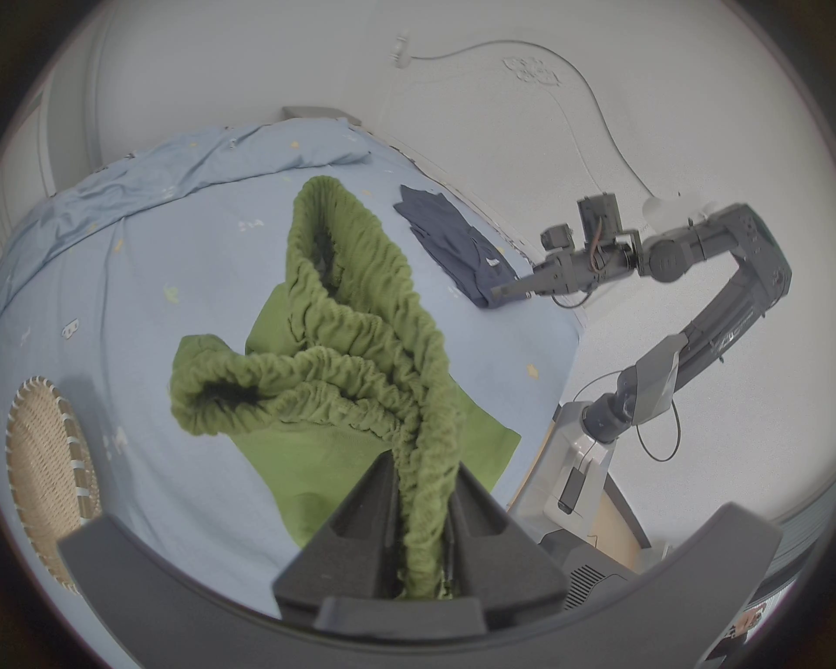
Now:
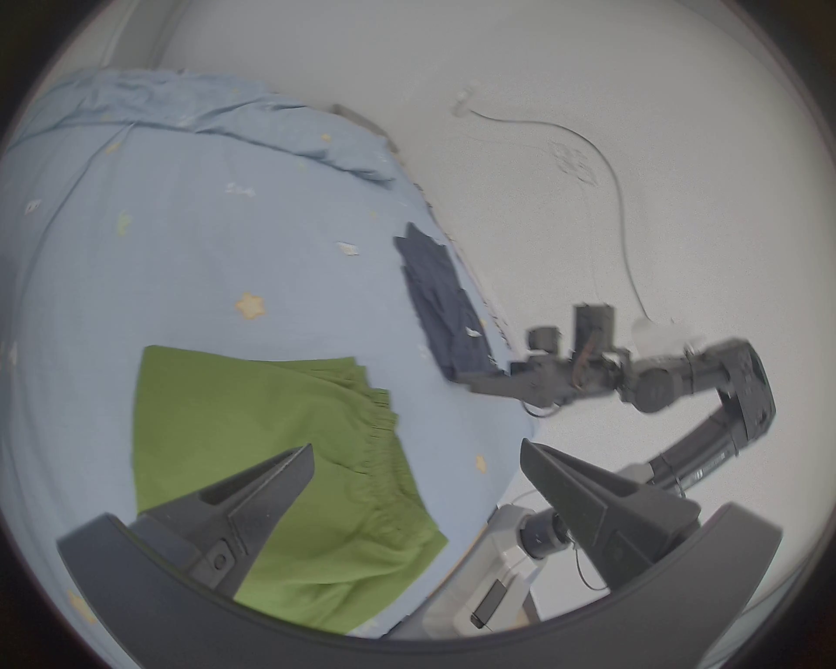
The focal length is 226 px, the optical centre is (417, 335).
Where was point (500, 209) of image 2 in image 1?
[478, 139]
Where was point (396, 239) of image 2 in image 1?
[396, 206]
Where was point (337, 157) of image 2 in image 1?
[312, 157]
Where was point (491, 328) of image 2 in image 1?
[509, 252]
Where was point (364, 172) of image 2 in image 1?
[341, 158]
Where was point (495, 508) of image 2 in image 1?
[558, 407]
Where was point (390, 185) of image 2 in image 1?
[369, 159]
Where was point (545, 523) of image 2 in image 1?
[603, 409]
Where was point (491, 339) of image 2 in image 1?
[512, 261]
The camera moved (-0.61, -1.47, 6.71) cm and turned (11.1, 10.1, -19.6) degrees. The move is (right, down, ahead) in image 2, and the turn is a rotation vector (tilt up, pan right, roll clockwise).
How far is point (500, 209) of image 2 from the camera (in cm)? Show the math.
Same point in image 1: (478, 139)
Lens distortion: too large to triangulate
Depth ≈ 75.1 cm
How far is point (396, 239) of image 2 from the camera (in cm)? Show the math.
Same point in image 1: (396, 206)
Lens distortion: too large to triangulate
Depth ≈ 54.8 cm
